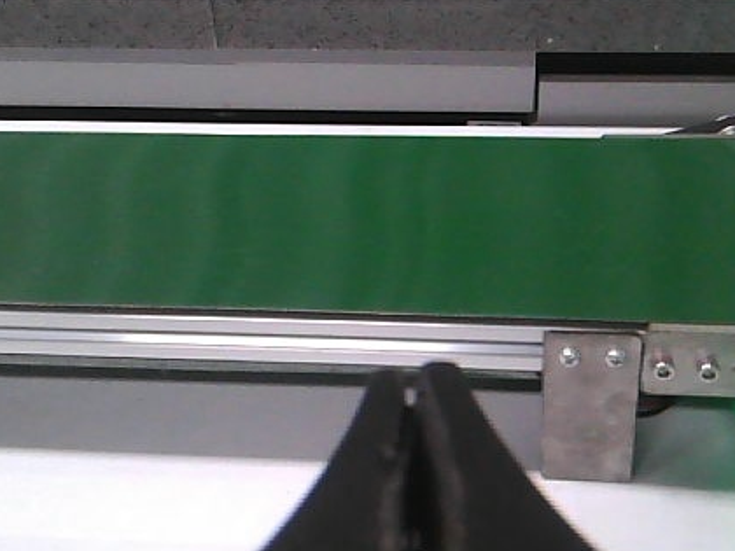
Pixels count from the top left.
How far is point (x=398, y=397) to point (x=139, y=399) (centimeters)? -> approx 30.9 centimeters
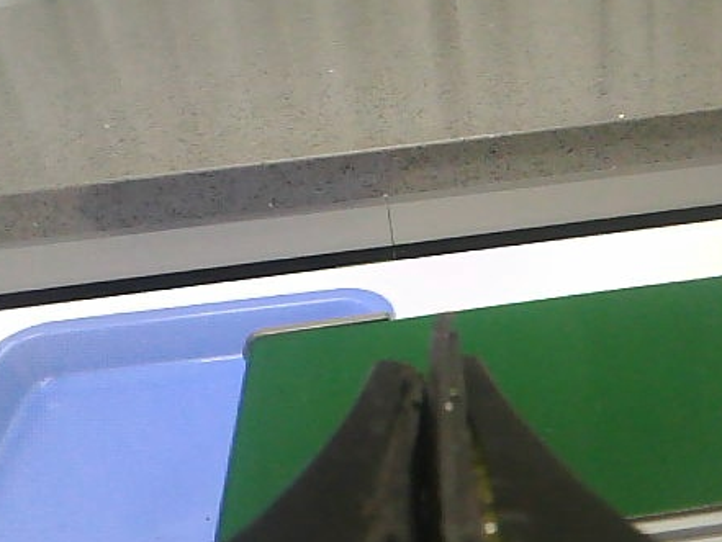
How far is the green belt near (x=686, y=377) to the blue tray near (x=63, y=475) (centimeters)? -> approx 33.9 centimeters
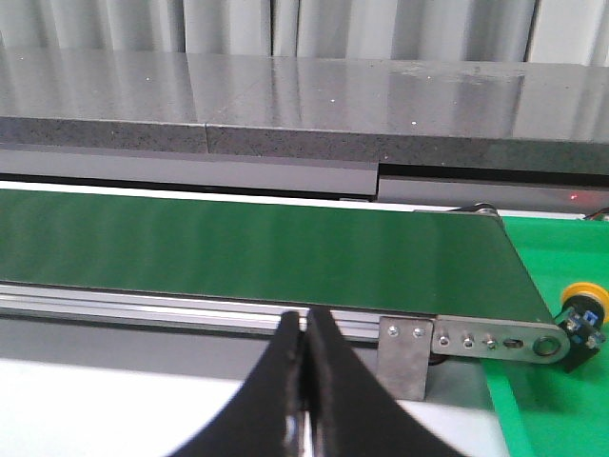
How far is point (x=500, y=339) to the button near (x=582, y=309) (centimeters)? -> approx 10.4 centimeters
